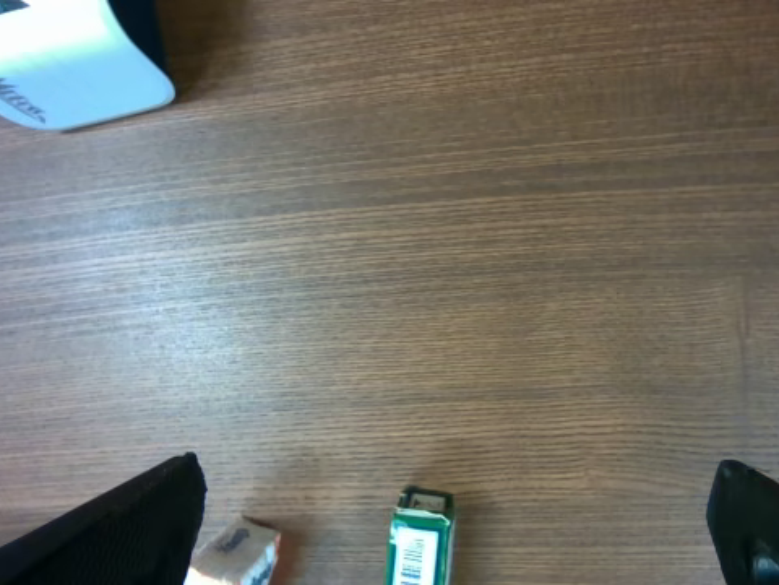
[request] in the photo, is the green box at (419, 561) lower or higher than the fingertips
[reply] lower
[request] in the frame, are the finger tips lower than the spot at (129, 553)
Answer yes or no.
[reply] no
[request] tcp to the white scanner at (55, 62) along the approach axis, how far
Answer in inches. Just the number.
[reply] 7
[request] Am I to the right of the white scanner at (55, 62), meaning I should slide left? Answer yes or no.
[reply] yes
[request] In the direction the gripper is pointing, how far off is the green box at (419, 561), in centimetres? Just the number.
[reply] 9
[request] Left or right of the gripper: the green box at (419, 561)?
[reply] left
